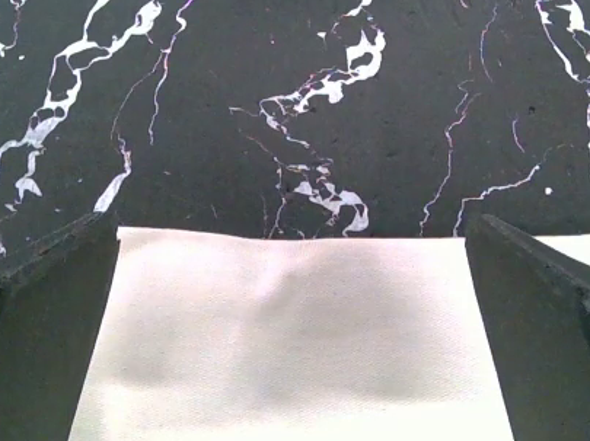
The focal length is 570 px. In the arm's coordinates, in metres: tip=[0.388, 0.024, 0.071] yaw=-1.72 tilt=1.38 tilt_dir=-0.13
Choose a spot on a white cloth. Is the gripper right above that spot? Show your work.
White cloth: at (286, 370)
Where the gripper would land: (305, 285)
Error right in the picture ≈ -0.006 m
Error up in the picture ≈ -0.027 m
Picture right, in the arm's axes = (cos(yaw), sin(yaw)) = (cos(-1.72), sin(-1.72)) = (-0.149, -0.989)
Picture up, in the arm's axes = (-sin(yaw), cos(yaw)) = (0.989, -0.149)
Move = error right × picture right + error up × picture up = -0.006 × (-0.149, -0.989) + (-0.027) × (0.989, -0.149) = (-0.026, 0.010) m
Target = tip + move = (0.388, 0.024) + (-0.026, 0.010) = (0.362, 0.034) m
Distance to move = √((-0.026)² + 0.010²) = 0.028 m
Lined up (within 0.02 m)? 0.028 ≥ 0.02, so no
